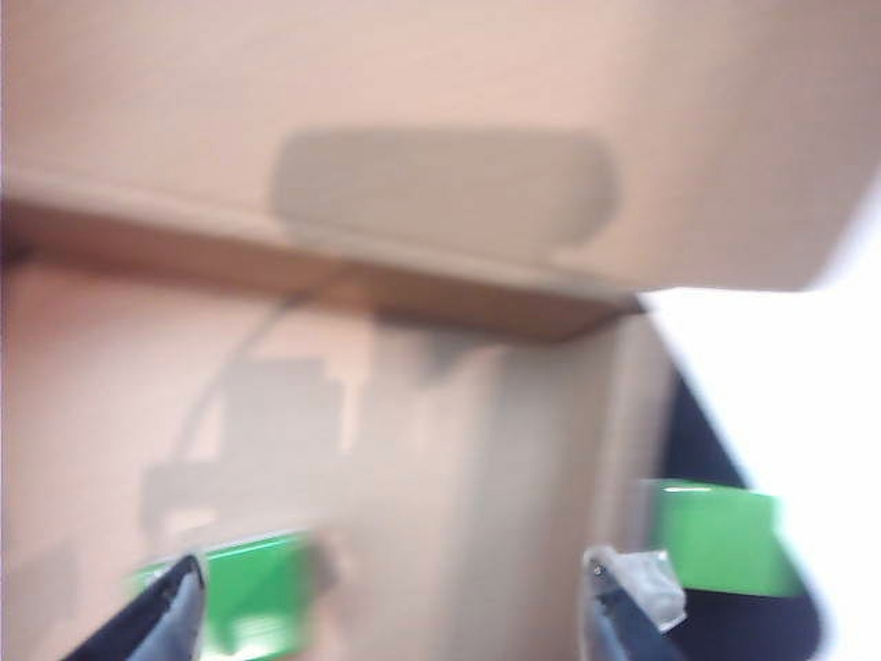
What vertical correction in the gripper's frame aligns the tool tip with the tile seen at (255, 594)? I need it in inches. down: 2.8 in
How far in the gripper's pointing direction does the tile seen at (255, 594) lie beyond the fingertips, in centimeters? ~5.5 cm
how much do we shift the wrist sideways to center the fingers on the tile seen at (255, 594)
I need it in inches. left: 1.9 in
